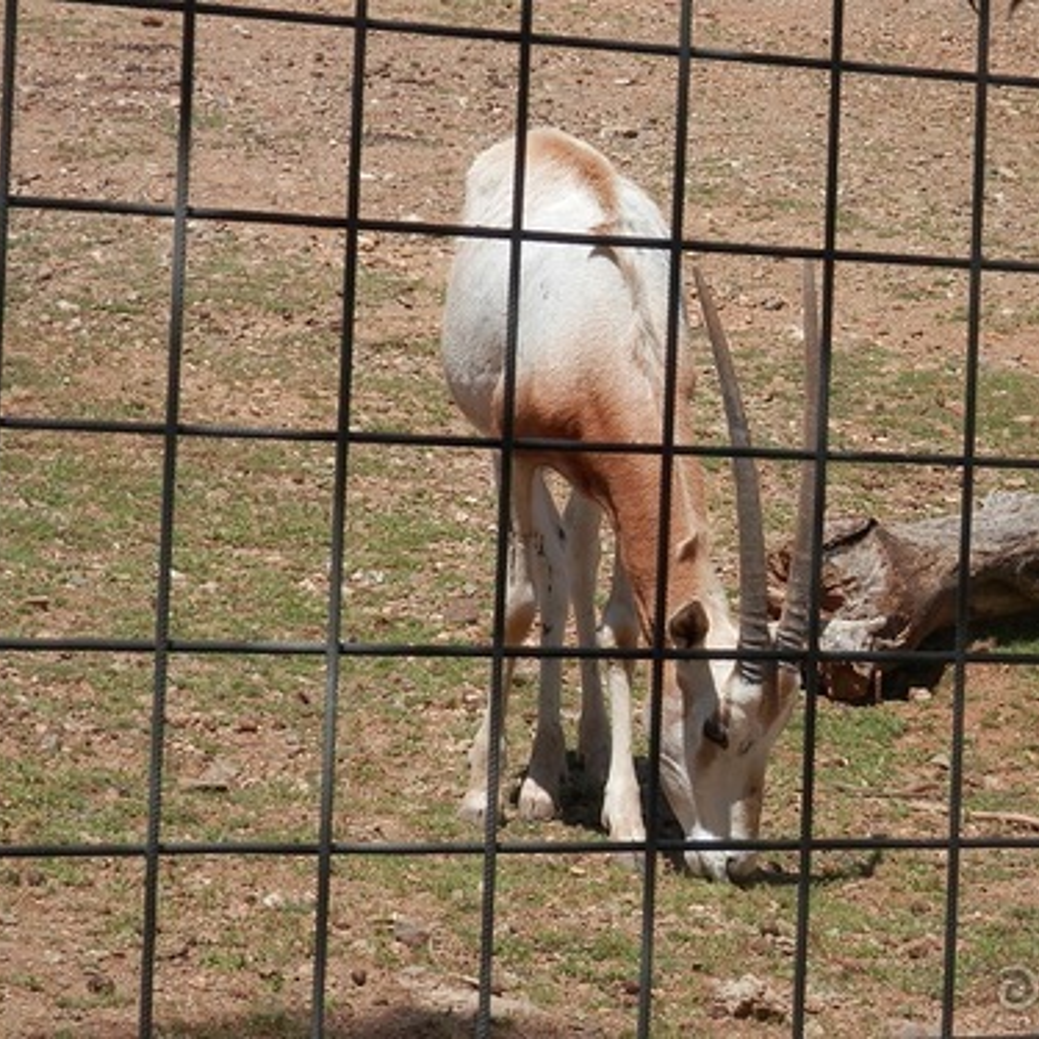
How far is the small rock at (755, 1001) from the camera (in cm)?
1140.6
